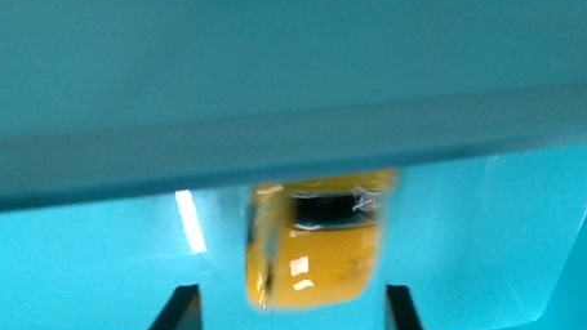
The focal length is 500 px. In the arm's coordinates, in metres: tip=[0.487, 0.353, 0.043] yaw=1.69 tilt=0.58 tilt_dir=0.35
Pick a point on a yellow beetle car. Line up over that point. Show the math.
Yellow beetle car: pixel (308, 242)
Going straight down, the gripper lands at: (288, 275)
Gap right in the image ≈ 0.008 m
Gap up in the image ≈ 0.014 m
Image right, in the arm's axes = (cos(yaw), sin(yaw)) = (cos(1.69), sin(1.69)) = (-0.119, 0.993)
Image up, in the arm's axes = (-sin(yaw), cos(yaw)) = (-0.993, -0.119)
Move = gap right × image right + gap up × image up = 0.008 × (-0.119, 0.993) + 0.014 × (-0.993, -0.119) = (-0.015, 0.006) m
Target = tip + move = (0.487, 0.353) + (-0.015, 0.006) = (0.472, 0.359) m
Distance to move = √((-0.015)² + 0.006²) = 0.016 m
Already lined up (within 0.02 m)? 0.016 < 0.02, so yes
